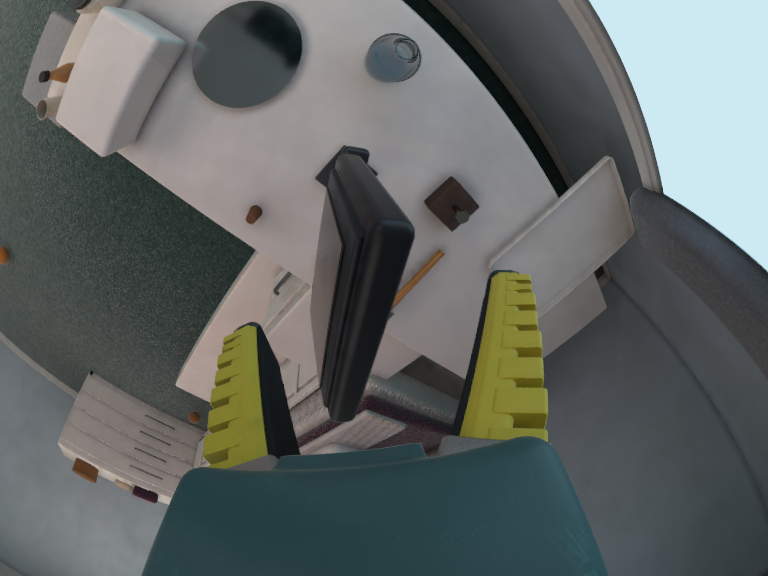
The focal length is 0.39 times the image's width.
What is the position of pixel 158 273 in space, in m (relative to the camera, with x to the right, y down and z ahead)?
(-1.483, -0.095, 1.599)

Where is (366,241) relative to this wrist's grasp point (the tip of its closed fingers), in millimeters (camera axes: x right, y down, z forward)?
(-7, -47, 55)

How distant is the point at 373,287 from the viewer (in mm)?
208

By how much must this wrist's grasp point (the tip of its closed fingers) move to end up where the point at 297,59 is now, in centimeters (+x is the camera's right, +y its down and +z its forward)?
(-18.0, -50.3, 35.6)

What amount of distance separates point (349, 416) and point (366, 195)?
0.767ft

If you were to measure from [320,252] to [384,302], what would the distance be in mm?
139

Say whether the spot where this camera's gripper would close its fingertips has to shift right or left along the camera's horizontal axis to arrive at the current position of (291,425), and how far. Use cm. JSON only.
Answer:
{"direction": "left", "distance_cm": 3.1}

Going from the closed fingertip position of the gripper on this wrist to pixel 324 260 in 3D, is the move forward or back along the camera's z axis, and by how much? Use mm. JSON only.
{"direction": "forward", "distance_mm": 158}

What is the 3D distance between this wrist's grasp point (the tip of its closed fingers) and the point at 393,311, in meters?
0.83

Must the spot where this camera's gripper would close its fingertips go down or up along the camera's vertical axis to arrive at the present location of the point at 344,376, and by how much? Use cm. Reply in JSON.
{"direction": "down", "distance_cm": 6.4}

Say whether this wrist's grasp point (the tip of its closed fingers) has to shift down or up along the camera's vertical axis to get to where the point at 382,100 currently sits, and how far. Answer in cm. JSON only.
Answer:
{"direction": "up", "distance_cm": 43.7}

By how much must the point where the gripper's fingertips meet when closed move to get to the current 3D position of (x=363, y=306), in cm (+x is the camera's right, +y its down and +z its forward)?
(-1.0, -0.4, 7.8)

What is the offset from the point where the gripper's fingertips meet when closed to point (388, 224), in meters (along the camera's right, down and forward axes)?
(0.007, -0.056, 0.045)

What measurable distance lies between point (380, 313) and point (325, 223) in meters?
0.13

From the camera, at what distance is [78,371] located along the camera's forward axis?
209.7 centimetres

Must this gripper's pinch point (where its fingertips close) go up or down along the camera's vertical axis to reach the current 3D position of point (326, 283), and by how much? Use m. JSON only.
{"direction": "up", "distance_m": 0.021}

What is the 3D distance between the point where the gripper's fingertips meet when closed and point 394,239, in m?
0.07

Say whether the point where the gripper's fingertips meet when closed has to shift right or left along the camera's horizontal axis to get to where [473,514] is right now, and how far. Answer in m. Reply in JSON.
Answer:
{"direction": "right", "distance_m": 0.017}

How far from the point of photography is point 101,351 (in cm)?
195.0

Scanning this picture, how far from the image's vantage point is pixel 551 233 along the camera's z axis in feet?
2.78
